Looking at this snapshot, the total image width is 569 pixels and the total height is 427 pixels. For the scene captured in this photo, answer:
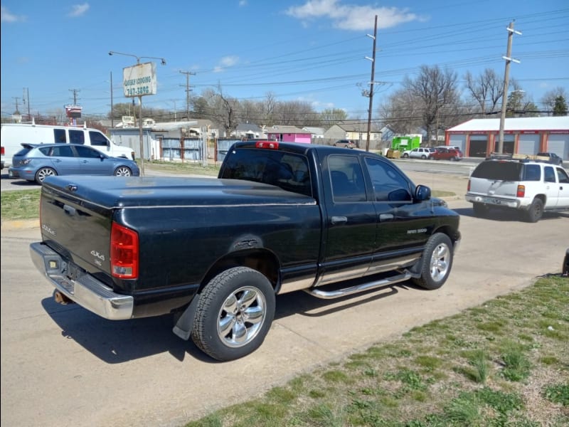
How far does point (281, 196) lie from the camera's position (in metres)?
4.43

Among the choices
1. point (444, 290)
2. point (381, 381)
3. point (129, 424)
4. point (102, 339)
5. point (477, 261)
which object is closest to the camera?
point (129, 424)

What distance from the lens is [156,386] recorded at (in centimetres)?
359

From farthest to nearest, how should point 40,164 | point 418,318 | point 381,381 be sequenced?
point 40,164, point 418,318, point 381,381

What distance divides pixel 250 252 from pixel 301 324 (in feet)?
4.32

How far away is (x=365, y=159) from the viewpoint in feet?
17.7

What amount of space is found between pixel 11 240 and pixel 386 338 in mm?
7055

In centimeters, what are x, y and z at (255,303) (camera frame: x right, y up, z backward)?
(-26, -81, -417)

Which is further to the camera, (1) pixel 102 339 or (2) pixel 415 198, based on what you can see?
(2) pixel 415 198

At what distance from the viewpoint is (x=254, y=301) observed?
4.14 meters

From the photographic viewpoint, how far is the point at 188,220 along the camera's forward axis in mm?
3551

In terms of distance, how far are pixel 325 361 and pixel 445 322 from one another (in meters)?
1.74

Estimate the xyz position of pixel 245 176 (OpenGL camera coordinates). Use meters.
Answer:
(-0.47, 0.43, -5.51)

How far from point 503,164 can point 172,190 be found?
1201 centimetres

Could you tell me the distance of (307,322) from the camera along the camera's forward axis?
504 cm

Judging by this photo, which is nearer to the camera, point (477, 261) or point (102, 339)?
point (102, 339)

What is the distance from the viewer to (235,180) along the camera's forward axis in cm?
530

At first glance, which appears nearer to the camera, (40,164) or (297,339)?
(297,339)

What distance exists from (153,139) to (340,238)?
34.0 m

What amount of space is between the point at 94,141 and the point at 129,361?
679 inches

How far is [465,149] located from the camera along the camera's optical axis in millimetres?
68188

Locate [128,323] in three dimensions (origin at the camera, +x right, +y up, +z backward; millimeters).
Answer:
(-1610, -1133, -4793)

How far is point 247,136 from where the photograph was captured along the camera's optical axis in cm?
4847
